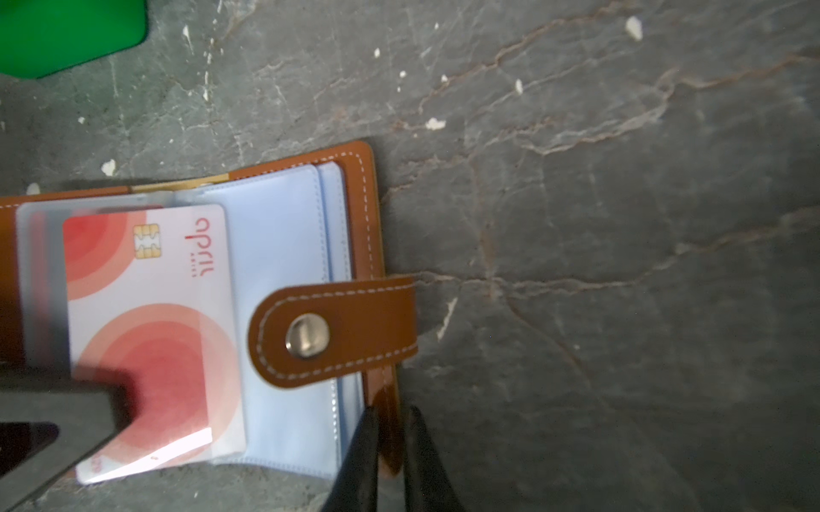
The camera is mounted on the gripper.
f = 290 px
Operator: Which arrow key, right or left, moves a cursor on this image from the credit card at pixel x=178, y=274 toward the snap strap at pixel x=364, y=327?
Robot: Right.
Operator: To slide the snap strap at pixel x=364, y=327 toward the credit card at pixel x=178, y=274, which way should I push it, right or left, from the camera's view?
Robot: Left.
